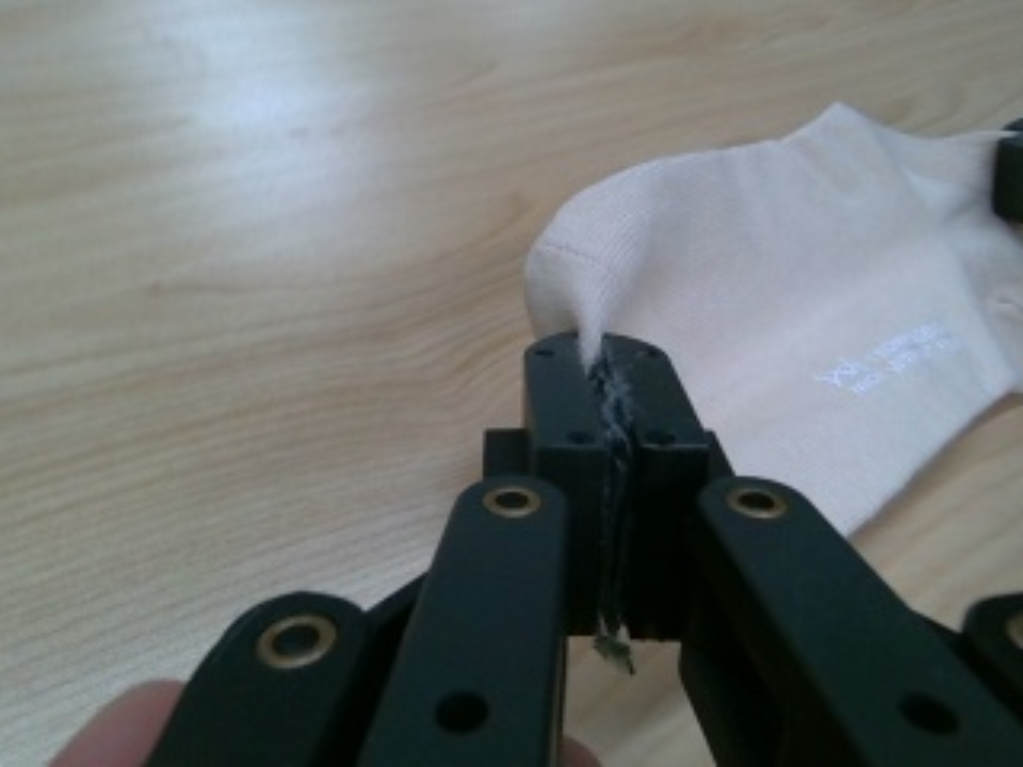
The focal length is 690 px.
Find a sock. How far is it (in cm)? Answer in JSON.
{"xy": [807, 257], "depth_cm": 16.4}
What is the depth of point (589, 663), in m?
0.125
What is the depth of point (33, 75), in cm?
18.6
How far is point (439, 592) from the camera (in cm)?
6.1
